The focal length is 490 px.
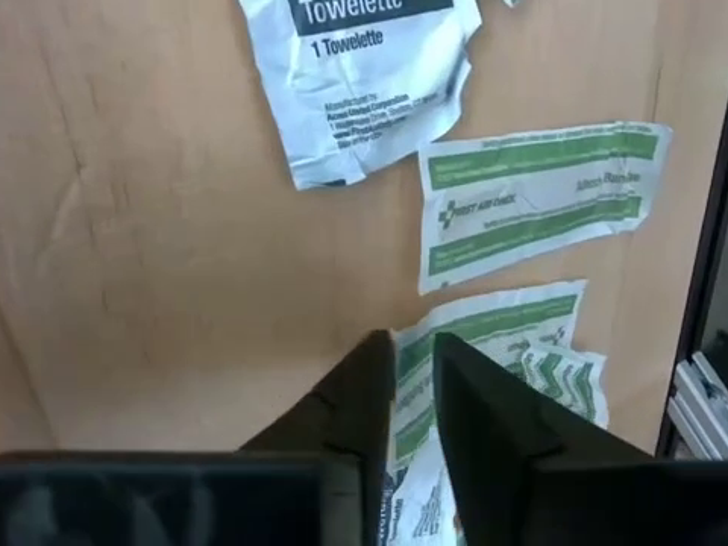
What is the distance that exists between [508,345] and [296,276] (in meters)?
0.071

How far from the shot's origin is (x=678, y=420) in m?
0.220

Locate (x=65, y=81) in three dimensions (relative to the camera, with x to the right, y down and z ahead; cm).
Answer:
(-4.2, -2.7, 7.0)

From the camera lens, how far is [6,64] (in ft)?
0.218

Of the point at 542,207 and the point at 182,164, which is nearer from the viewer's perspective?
the point at 182,164

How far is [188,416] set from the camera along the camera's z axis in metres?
0.096

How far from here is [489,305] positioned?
131 mm

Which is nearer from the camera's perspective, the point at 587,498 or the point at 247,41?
the point at 587,498

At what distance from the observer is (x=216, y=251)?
3.51 inches

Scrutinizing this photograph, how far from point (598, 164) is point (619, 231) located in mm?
28

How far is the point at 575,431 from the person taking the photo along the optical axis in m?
0.063

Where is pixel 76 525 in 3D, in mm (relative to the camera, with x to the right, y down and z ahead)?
(-21, 19, 36)

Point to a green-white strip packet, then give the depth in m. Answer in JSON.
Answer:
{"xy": [508, 322], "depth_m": 0.137}

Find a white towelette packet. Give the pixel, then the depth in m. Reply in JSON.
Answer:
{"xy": [357, 76], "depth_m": 0.089}

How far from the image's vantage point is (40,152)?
0.233ft

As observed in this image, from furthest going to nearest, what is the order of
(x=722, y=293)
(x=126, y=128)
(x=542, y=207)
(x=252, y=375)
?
(x=722, y=293) > (x=542, y=207) > (x=252, y=375) > (x=126, y=128)

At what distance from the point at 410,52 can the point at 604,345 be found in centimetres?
13.0

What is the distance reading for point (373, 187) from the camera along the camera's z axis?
0.103m
